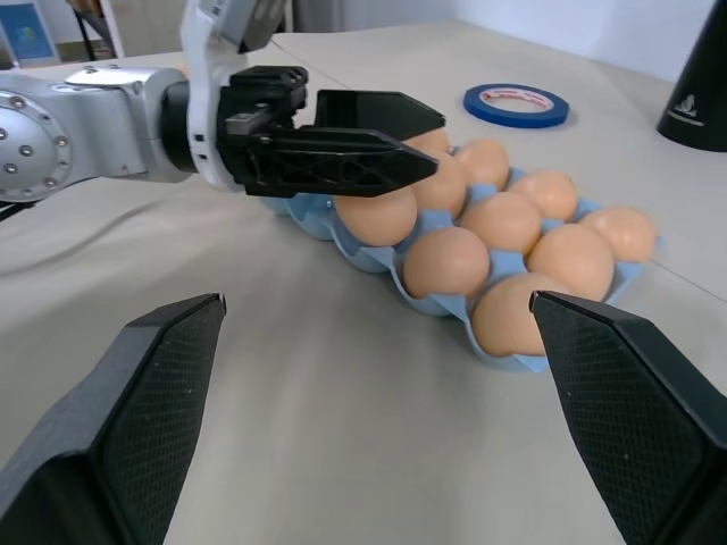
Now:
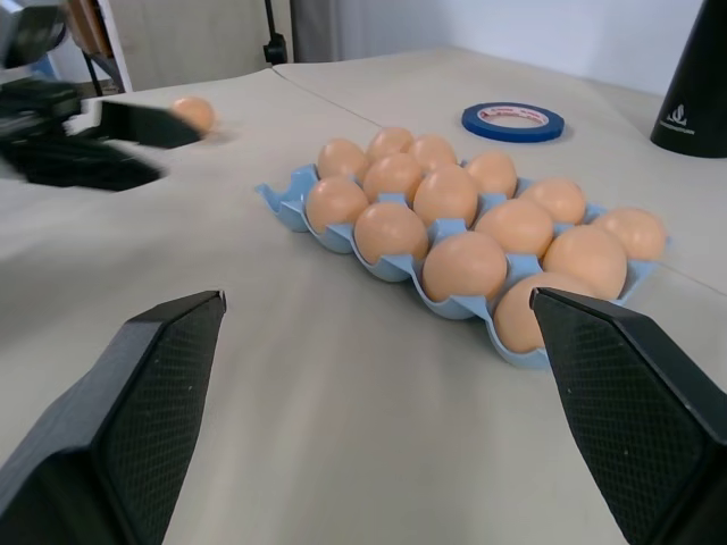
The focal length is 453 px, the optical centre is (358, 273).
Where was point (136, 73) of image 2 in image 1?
[128, 36]
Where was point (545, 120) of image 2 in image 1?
[550, 105]
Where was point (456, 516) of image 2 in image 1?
[415, 525]
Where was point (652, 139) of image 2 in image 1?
[659, 129]
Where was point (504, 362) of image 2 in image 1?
[482, 365]
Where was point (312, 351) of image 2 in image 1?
[286, 344]
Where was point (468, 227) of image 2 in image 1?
[454, 220]
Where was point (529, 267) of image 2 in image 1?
[513, 266]
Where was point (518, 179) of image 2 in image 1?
[511, 170]
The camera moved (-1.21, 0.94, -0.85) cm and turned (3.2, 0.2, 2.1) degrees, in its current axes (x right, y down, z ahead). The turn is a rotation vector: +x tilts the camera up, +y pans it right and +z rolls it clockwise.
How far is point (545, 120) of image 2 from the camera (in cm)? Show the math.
Same point in image 1: (550, 105)
Lens distortion: small
With the camera's turn undone = (550, 105) rotated by (-3.2, -0.2, -2.1) degrees = (539, 127)
Parallax in y = 127 - 120 = 7 px, too small to triangulate
Depth ~ 52.0 cm
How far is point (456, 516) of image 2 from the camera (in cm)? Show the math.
Same point in image 1: (415, 525)
Lens distortion: small
With the camera's turn undone = (415, 525) rotated by (-3.2, -0.2, -2.1) degrees = (425, 557)
Parallax in y = 557 - 516 = 41 px
Pixels from centre = 557 - 273 = 284 px
Depth = (focal length * move down - pixels from centre * move ahead) / parallax = (453 * 0.94 - 284 * (-0.85)) / 41 = (425.82 - (-241.4)) / 41 = 667.22 / 41 = 16.3 cm
